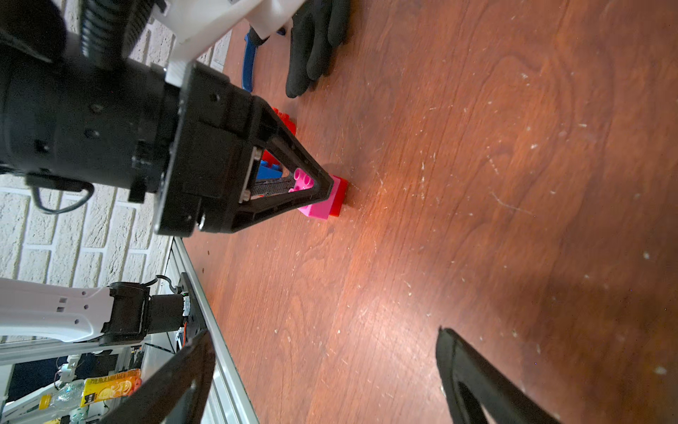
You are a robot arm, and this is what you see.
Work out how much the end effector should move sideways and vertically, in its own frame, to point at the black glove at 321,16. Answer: 8 millimeters to the left / 142 millimeters up.
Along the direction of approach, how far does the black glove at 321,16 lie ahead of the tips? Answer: Approximately 235 millimeters.
